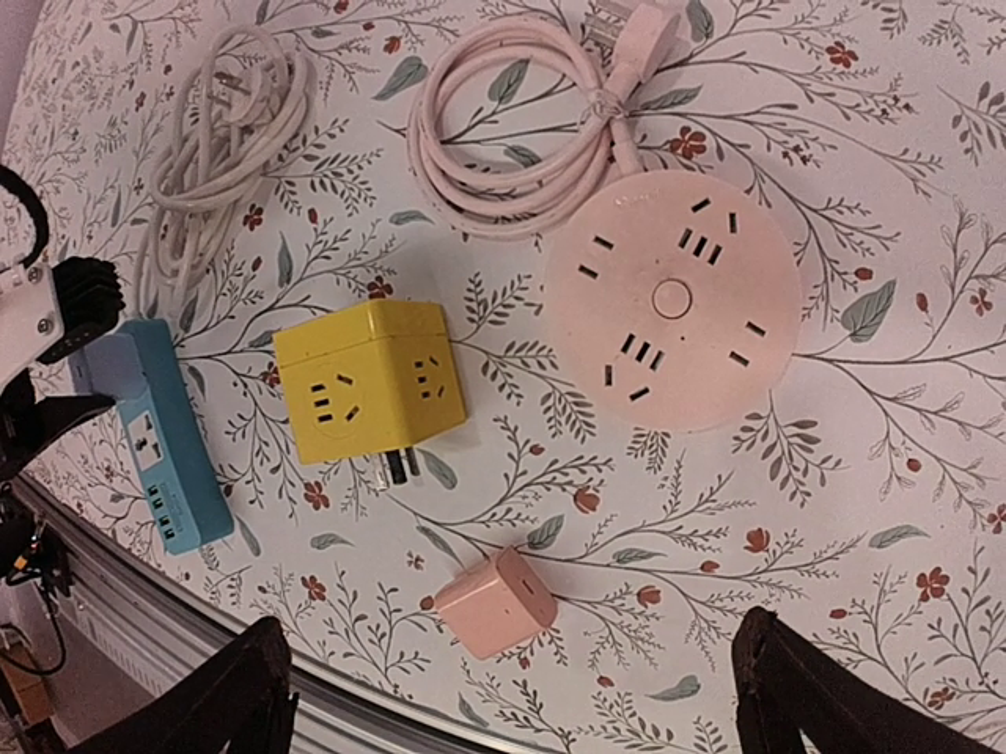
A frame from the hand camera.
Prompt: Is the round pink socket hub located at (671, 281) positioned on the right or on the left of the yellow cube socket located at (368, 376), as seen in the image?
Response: right

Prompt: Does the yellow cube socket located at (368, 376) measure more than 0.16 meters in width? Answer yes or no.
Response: no

